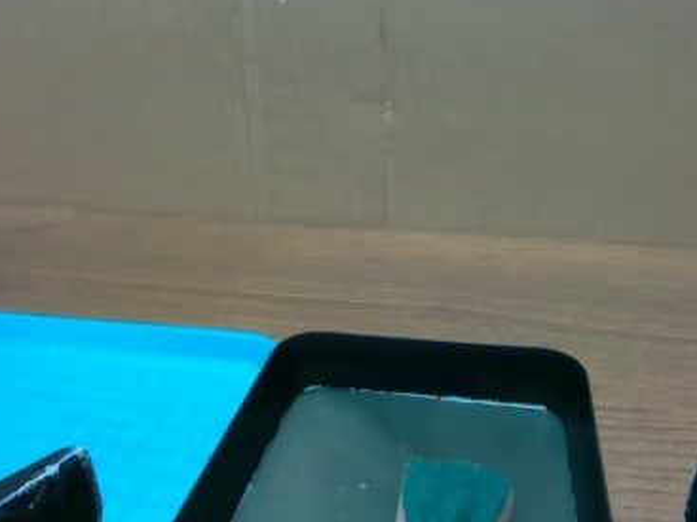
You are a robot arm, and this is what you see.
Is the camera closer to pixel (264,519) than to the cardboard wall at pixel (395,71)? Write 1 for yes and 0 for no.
1

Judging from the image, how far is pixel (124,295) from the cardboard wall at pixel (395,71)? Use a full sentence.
Measured in 3D, the distance from pixel (124,295) to the cardboard wall at pixel (395,71) is 0.324 metres.

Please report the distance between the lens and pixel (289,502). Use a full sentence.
The scene depth at pixel (289,502) is 0.325 metres.

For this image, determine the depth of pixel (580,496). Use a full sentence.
From the lens, pixel (580,496) is about 0.309 metres away.

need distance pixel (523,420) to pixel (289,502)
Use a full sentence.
Pixel (523,420) and pixel (289,502) are 0.146 metres apart.

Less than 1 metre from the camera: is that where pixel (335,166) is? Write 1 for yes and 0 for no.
1

